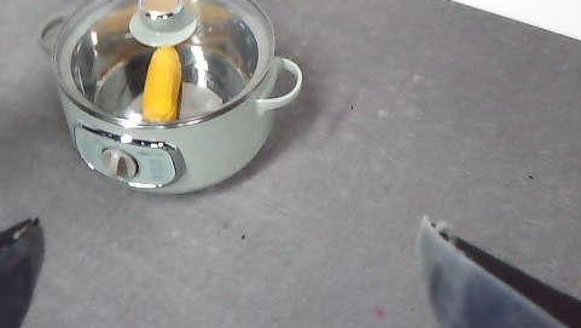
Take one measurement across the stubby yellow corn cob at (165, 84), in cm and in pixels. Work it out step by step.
Actual span: about 4.4 cm
Opposite edges: (144, 82), (182, 86)
Span in pixels = sqrt((182 - 144)^2 + (86 - 82)^2) = 38 px
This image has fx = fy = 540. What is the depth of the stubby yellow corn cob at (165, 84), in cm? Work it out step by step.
Depth = focal length * actual span / span in pixels = 540 * 4.4 / 38 = 62.5 cm
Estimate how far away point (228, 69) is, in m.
0.667
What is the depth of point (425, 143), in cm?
67.3
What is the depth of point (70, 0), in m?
0.843
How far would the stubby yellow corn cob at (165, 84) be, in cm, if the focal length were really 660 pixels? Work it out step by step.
Depth = focal length * actual span / span in pixels = 660 * 4.4 / 38 = 76.4 cm
